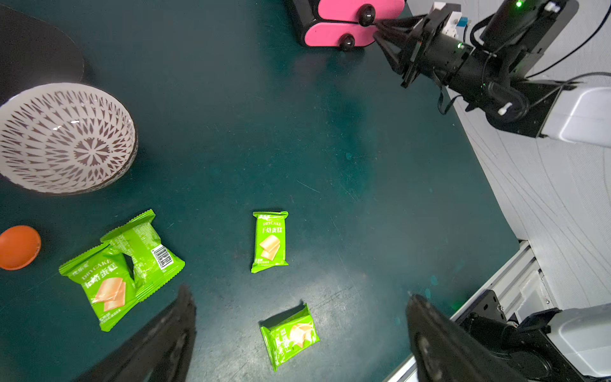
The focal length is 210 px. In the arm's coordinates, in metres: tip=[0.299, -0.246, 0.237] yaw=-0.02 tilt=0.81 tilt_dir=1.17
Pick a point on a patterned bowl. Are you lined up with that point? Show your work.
Patterned bowl: pixel (68, 137)
Where the gripper would land if lowered vertically: (243, 267)
Gap right in the picture ~ -0.209 m
Gap up in the picture ~ 0.140 m
Picture right, in the arm's axes = (cos(yaw), sin(yaw)) = (cos(-0.02), sin(-0.02)) = (1.000, -0.020)
Picture up, in the arm's axes = (-sin(yaw), cos(yaw)) = (0.020, 1.000)
Move = gap right * picture right + gap up * picture up = -0.209 * (1.000, -0.020) + 0.140 * (0.020, 1.000) = (-0.206, 0.144) m
Target = tip + move = (0.299, -0.246) + (-0.206, 0.144) = (0.093, -0.102) m
Length of the move = sqrt((-0.206)**2 + 0.144**2) = 0.251 m
Lined up (within 0.02 m)? 0.251 >= 0.02, so no
